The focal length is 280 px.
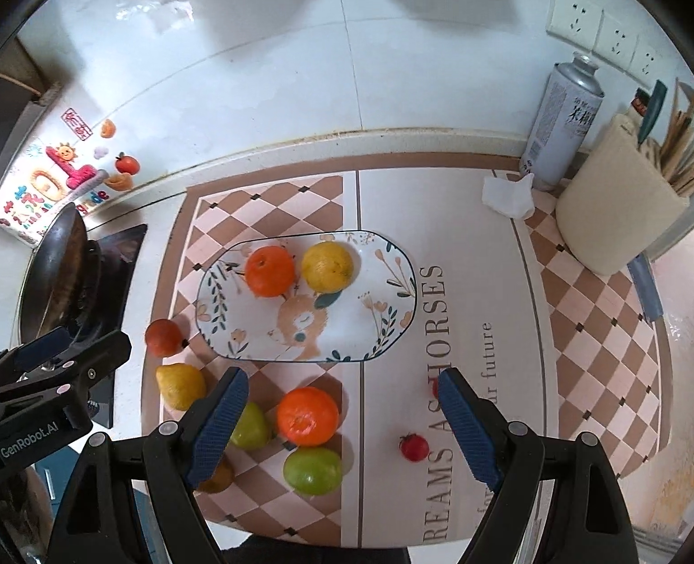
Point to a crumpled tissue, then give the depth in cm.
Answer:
(509, 195), 34.8 cm

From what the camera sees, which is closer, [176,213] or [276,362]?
[276,362]

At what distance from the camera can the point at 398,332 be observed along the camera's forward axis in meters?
0.283

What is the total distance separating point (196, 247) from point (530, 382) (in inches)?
20.13

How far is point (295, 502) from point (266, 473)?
4.9 centimetres

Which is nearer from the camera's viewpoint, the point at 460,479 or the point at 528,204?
the point at 460,479

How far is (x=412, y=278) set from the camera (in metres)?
0.300

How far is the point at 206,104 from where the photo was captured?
0.311 metres

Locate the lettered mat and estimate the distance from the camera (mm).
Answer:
[439, 269], 332 mm

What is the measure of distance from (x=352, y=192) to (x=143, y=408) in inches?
18.10

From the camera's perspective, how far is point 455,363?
0.286m

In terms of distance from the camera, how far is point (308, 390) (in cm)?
26.1

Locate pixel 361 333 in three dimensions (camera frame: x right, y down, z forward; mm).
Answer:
(17, 57, 304)

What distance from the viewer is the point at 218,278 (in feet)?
1.148

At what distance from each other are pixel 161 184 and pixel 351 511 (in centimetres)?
61.8

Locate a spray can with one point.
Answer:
(563, 125)

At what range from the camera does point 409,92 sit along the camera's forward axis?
1.044 ft

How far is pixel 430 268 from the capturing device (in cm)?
33.4

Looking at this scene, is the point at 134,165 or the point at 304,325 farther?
the point at 134,165

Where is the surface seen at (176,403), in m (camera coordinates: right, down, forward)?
(-0.199, 0.139, 0.256)
